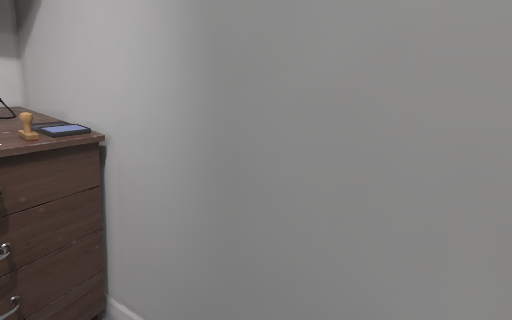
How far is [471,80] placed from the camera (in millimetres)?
435

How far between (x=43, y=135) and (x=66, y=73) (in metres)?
0.270

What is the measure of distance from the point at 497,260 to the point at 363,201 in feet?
0.818

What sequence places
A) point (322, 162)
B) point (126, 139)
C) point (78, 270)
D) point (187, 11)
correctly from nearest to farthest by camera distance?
point (322, 162), point (187, 11), point (126, 139), point (78, 270)

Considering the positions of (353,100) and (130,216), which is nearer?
(353,100)

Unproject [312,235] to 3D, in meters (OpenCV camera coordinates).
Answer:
(0.137, 0.183, 0.621)

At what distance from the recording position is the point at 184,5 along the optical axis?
628mm

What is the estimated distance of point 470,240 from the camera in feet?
1.596

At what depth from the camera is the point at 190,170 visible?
0.735 m

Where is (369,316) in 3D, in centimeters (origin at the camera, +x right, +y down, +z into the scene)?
(26.8, 37.0, 60.5)

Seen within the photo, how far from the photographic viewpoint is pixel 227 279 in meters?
0.768

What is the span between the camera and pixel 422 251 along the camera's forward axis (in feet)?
1.725

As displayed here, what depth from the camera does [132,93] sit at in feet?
2.504

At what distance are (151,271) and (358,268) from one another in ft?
2.308

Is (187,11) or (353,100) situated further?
(187,11)

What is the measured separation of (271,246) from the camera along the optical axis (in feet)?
2.220

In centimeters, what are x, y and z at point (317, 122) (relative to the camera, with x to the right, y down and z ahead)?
(13.4, -8.2, 55.7)

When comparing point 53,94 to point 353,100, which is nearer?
point 353,100

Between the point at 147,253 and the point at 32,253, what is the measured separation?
313 millimetres

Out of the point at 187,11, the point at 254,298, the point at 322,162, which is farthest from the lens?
the point at 254,298

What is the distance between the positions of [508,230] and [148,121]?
0.863 m

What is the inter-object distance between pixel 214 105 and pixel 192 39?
0.560 feet

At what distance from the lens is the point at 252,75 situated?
0.595 meters
